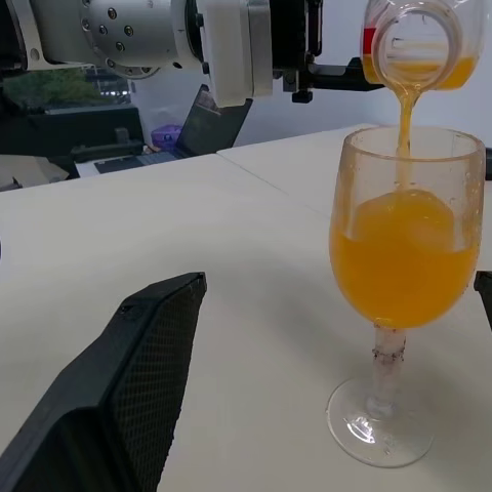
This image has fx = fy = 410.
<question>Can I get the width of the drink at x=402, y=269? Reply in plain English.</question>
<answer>To grasp the drink at x=402, y=269, the gripper must open about 5.9 centimeters.</answer>
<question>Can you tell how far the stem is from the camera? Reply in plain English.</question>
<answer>The range from the camera to the stem is 21.8 centimeters.</answer>
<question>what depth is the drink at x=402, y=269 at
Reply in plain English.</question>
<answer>Seen from the camera, the drink at x=402, y=269 lies at a depth of 17.5 centimeters.</answer>
